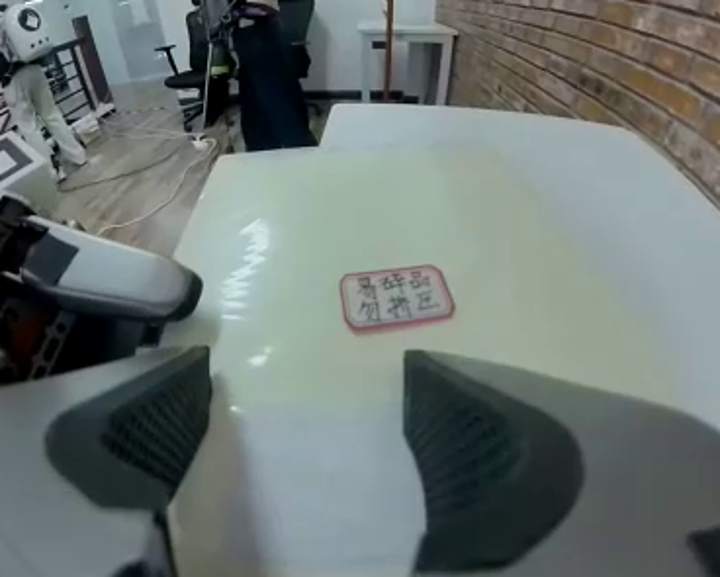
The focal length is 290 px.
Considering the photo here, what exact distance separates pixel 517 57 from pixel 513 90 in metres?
0.12

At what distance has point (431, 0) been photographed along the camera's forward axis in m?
1.59

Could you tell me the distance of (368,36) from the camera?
1.32 m

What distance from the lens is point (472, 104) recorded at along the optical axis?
4.162ft

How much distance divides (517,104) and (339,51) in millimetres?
2001

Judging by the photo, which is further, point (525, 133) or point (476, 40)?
point (476, 40)

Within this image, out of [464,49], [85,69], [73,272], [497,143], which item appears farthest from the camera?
[85,69]

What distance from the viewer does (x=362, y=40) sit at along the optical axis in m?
1.35

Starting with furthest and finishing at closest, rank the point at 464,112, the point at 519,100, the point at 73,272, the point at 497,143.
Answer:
the point at 519,100 > the point at 464,112 > the point at 497,143 > the point at 73,272

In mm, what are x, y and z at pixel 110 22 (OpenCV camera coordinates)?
(-2687, -2785, 1593)

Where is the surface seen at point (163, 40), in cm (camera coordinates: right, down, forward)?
(-199.8, -250.4, 187.1)

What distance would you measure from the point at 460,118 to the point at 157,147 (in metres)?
2.28

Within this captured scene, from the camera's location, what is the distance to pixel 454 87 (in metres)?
1.49

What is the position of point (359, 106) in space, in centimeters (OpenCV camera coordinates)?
(0.8, -30.6, 44.0)

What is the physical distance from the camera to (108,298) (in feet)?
0.31

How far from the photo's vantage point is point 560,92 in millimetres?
633

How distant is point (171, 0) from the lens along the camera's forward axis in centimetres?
150.8

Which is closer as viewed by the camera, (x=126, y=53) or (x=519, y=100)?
(x=519, y=100)

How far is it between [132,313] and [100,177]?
233.3cm

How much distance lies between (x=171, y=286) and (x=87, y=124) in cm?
342.1

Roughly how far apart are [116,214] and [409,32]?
203.4 cm

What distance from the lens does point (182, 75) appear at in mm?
1674

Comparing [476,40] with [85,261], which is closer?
[85,261]
